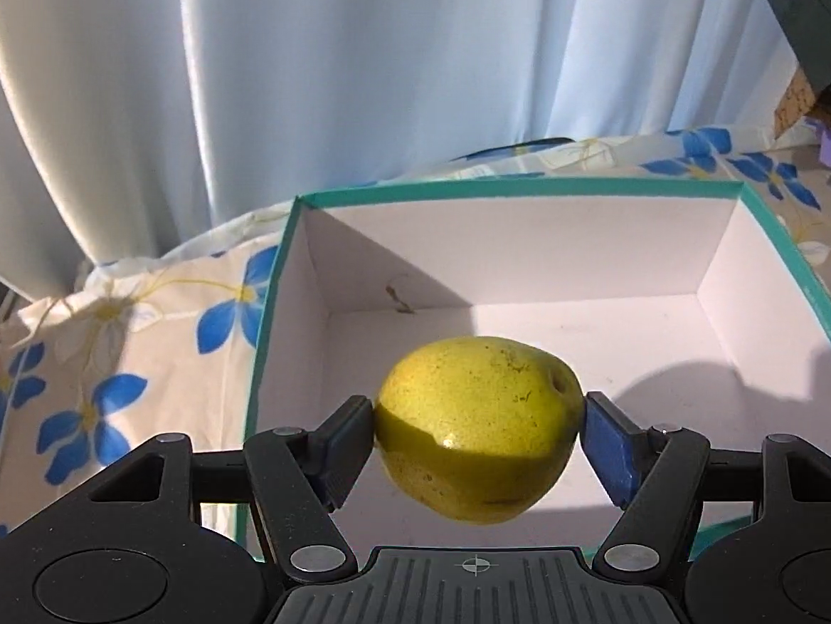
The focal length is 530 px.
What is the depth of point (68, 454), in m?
0.270
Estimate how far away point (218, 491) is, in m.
0.085
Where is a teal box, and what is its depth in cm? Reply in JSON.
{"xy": [755, 294], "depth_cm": 30.7}
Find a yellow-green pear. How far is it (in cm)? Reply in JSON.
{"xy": [475, 427], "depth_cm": 12.0}
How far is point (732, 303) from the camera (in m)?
0.337
